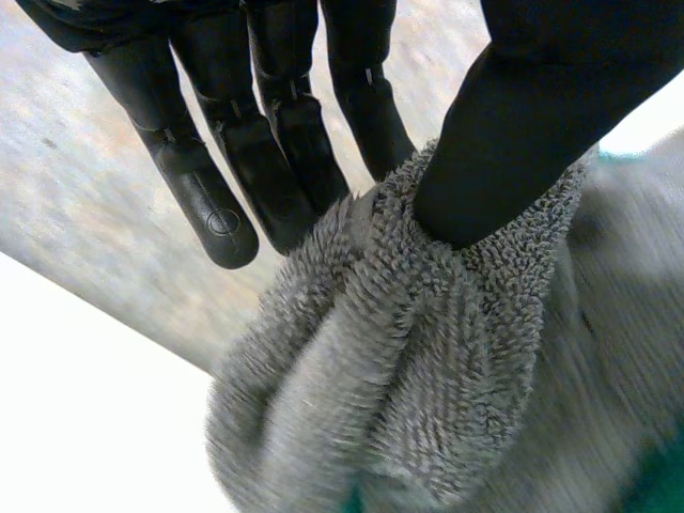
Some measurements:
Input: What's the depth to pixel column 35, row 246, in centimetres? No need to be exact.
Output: 44 centimetres
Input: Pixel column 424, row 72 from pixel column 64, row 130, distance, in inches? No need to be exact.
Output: 15 inches
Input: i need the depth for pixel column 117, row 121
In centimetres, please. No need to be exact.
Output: 43 centimetres
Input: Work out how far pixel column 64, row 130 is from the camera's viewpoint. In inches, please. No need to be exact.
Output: 17 inches
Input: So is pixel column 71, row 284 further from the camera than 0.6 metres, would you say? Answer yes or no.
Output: No
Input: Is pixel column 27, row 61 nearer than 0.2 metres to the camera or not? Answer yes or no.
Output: No
